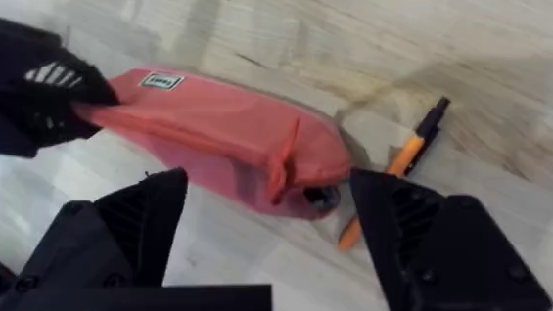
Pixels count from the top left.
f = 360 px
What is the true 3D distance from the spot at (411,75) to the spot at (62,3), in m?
0.368 metres
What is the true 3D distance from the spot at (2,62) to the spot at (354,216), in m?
0.276 metres
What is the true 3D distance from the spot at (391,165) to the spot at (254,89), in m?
0.134 metres
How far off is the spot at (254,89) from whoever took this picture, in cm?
32.1 centimetres
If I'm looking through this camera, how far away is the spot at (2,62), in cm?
22.1 centimetres
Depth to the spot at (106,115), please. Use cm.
25.9 centimetres
